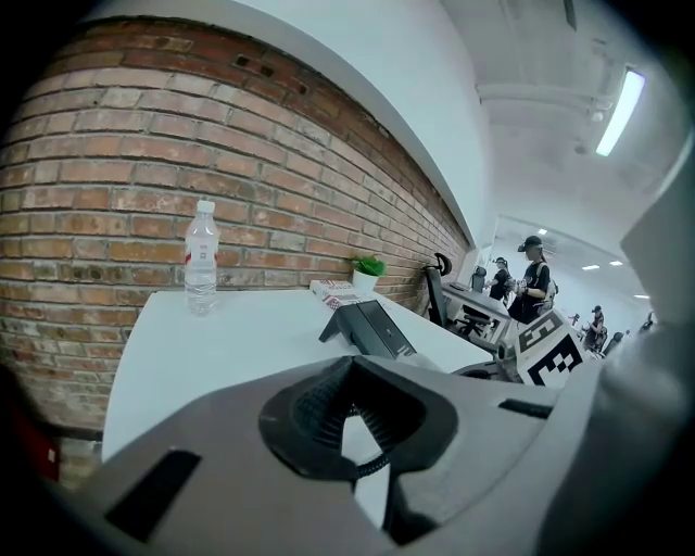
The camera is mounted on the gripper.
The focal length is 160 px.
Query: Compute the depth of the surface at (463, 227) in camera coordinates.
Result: About 150.1 centimetres.
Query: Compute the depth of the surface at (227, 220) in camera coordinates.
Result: About 35.0 centimetres.
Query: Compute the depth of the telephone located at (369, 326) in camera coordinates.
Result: About 28.6 centimetres.
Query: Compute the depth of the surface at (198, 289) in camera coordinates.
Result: About 25.2 centimetres.
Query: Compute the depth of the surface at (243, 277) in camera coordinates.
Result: About 42.5 centimetres.
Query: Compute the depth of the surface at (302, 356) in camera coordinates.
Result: About 27.8 centimetres.
